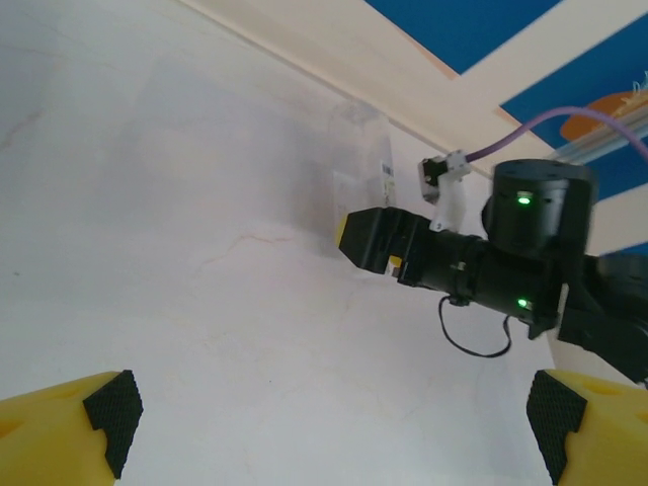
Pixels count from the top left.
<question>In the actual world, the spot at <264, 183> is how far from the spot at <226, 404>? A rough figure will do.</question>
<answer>around 25 cm</answer>
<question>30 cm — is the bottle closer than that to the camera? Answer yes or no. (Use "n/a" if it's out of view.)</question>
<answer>no</answer>
